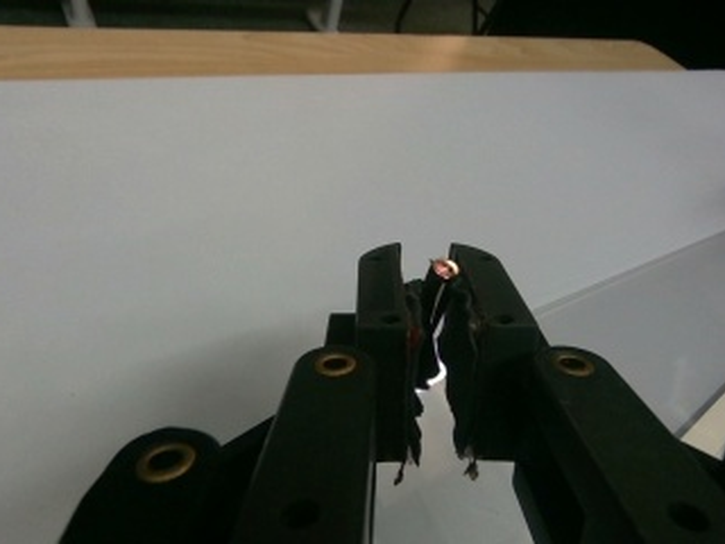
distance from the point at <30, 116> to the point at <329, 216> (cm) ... 11.9
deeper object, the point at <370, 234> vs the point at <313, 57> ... point at <313, 57>
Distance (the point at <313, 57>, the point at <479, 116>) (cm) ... 11.7
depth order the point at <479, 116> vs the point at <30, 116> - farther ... point at <479, 116>
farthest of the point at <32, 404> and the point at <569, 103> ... point at <569, 103>
